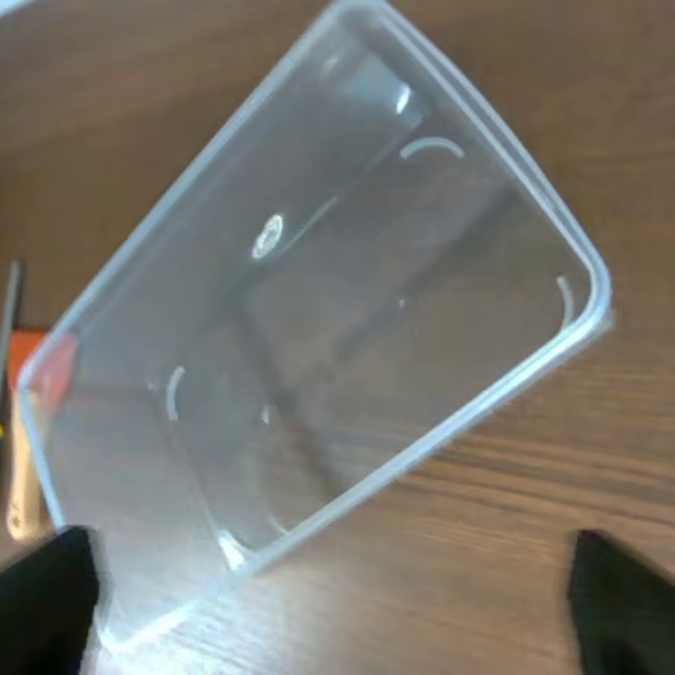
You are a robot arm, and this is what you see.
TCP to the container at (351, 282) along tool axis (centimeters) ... 28
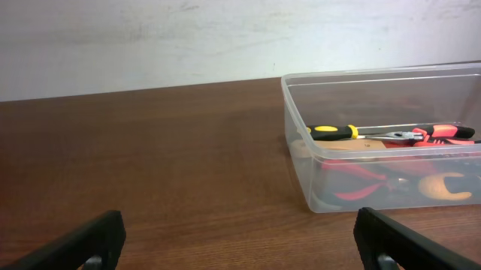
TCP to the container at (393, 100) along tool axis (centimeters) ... 30
